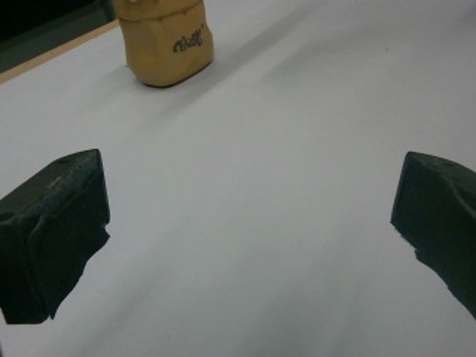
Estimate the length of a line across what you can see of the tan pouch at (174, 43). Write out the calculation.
Physical size ≈ 7.8 cm
Edges: (125, 43), (211, 43)
Size in the image = 211 - 125 = 86 px
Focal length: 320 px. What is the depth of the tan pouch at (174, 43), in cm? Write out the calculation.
Depth = focal length × physical size / size in the image = 320 × 7.8 / 86 = 29.0 cm
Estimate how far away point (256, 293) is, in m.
0.146
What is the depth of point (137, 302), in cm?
15.2
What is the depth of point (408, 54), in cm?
28.0
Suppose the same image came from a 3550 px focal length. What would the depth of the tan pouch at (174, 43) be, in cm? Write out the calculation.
Depth = focal length × physical size / size in the image = 3550 × 7.8 / 86 = 322.0 cm
